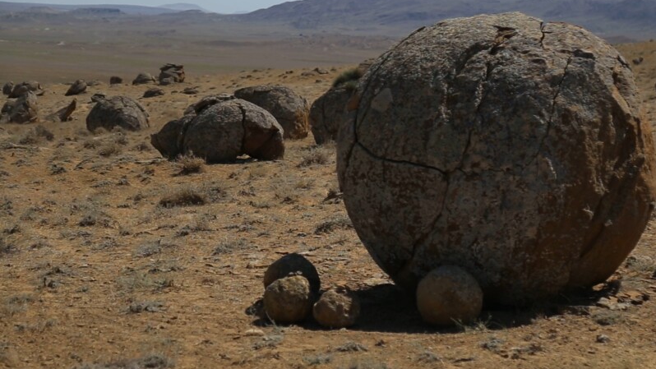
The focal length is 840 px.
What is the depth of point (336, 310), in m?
6.14
